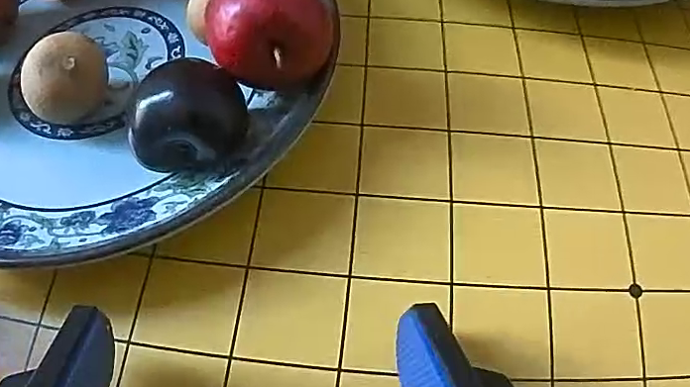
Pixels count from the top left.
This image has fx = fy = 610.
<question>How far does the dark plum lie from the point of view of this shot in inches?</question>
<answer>5.4 inches or so.</answer>
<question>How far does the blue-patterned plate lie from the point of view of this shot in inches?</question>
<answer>5.5 inches or so.</answer>
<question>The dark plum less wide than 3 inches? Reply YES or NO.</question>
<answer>YES</answer>
